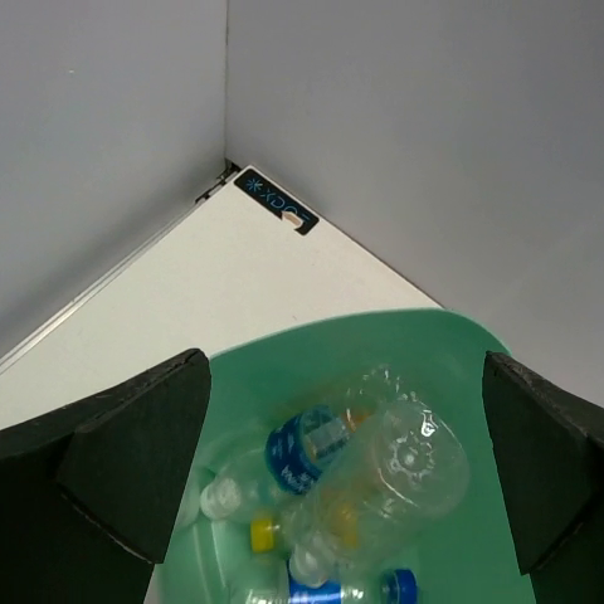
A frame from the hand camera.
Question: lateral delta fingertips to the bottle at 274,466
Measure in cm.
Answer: left 6

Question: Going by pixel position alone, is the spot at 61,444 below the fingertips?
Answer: yes

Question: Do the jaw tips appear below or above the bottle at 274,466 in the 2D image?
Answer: above

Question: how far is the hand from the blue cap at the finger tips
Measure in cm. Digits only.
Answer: 34

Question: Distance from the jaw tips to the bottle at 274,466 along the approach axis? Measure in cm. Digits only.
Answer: 6

